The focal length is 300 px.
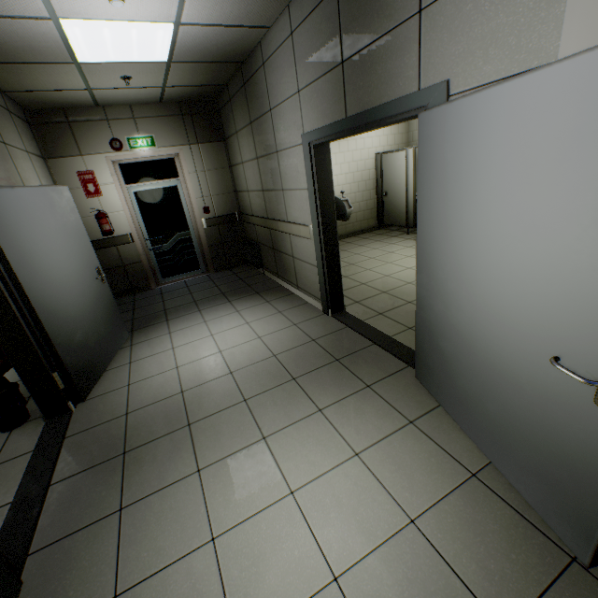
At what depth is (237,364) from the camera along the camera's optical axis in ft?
10.7

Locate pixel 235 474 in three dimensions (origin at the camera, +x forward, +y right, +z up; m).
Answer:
(2.05, -0.43, -1.20)

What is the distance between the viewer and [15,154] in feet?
12.0

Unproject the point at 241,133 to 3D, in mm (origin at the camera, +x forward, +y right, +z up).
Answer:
(5016, -964, 2782)

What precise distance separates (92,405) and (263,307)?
7.84ft

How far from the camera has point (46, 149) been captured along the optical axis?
16.2 ft

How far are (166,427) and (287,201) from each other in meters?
3.12

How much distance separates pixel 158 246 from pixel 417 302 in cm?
560

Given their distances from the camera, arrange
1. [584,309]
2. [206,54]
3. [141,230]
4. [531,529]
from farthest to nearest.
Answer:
1. [141,230]
2. [206,54]
3. [531,529]
4. [584,309]

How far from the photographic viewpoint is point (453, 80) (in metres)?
1.73

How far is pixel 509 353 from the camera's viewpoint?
1526 mm

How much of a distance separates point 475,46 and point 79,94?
206 inches

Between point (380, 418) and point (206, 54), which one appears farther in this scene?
point (206, 54)

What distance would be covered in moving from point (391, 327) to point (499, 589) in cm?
240

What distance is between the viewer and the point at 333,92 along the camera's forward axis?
268 centimetres

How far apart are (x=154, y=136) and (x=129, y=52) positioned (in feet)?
7.70

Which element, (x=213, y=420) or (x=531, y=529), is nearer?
(x=531, y=529)

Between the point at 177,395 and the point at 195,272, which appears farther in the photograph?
the point at 195,272

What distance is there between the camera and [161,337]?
413 cm

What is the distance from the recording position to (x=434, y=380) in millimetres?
2314

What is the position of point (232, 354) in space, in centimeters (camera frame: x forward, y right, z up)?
(347, -78, -65)

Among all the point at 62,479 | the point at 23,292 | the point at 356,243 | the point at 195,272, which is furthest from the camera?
the point at 356,243

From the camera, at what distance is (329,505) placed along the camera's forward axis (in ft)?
5.82
